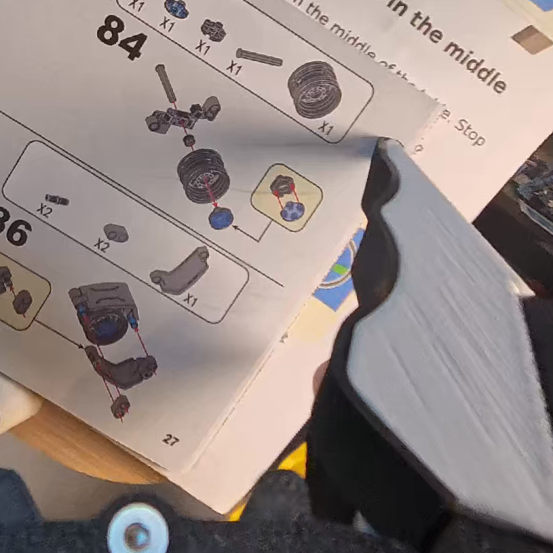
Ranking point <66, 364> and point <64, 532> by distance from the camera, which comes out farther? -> point <66, 364>
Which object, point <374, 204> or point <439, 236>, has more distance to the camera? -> point <374, 204>
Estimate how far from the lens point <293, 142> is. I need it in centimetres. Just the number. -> 14.4
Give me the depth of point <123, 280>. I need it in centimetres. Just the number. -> 14.5
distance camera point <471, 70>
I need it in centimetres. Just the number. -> 14.9
